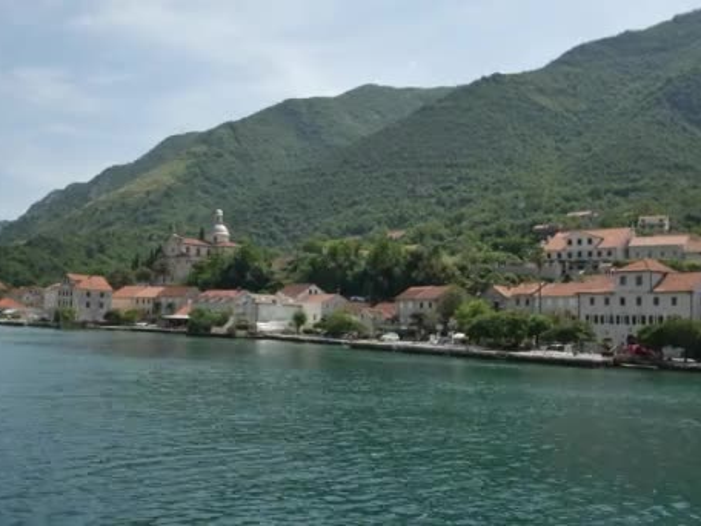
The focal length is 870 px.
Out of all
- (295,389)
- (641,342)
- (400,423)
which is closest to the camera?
(400,423)

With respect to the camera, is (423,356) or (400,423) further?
(423,356)

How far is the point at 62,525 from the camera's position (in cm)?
1966

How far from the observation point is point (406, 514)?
21952 millimetres

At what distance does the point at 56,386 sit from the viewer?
45.5 metres

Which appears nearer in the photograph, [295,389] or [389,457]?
[389,457]

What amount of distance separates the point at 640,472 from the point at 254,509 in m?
12.9

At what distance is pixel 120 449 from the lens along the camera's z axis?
93.5 feet

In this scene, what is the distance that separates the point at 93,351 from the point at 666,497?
59.4m

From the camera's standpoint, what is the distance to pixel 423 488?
24768 mm

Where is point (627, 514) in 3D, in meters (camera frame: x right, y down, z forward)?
(7.14, 6.48, 22.73)

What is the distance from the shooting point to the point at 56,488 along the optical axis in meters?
23.0

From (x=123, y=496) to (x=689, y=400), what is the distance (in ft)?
110

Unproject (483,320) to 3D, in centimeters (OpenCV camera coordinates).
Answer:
(1219, 530, 8037)

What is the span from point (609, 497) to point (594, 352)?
52780 mm

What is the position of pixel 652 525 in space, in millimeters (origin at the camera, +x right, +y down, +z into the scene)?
(7439, 6467, 21773)

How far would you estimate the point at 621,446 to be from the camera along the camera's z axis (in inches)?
1261

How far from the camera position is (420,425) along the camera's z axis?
35960mm

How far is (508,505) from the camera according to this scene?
2329 centimetres

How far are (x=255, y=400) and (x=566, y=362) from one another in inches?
1296

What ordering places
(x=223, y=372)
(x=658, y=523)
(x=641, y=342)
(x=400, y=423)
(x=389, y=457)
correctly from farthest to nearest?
(x=641, y=342), (x=223, y=372), (x=400, y=423), (x=389, y=457), (x=658, y=523)

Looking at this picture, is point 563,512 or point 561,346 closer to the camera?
point 563,512

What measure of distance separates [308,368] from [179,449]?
111 ft
